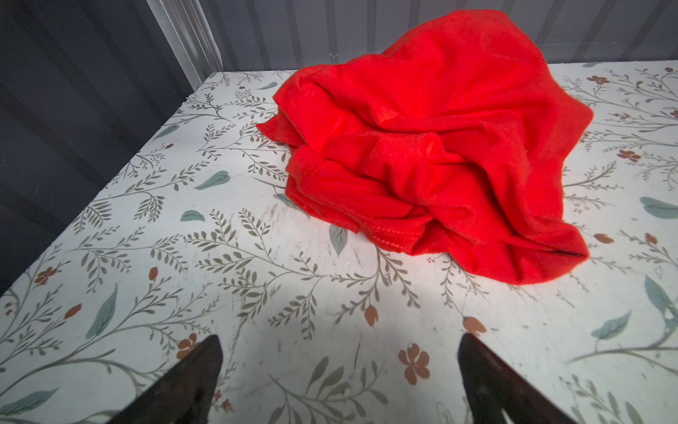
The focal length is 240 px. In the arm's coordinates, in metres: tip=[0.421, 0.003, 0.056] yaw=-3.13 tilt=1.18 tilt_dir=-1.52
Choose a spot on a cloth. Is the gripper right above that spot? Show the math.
Cloth: pixel (427, 164)
Spot straight below the gripper: (344, 369)
Error right in the image ≈ 0.053 m
Error up in the image ≈ 0.080 m
Image right, in the arm's axes = (cos(yaw), sin(yaw)) = (cos(-3.13), sin(-3.13)) = (-1.000, -0.012)
Image up, in the arm's axes = (-sin(yaw), cos(yaw)) = (0.012, -1.000)
Move = error right · image right + error up · image up = 0.053 · (-1.000, -0.012) + 0.080 · (0.012, -1.000) = (-0.052, -0.081) m
Goal = tip + move = (0.421, 0.003) + (-0.052, -0.081) = (0.369, -0.078) m
Distance to move = √((-0.052)² + (-0.081)²) = 0.096 m
Lined up (within 0.02 m)? 0.096 ≥ 0.02, so no
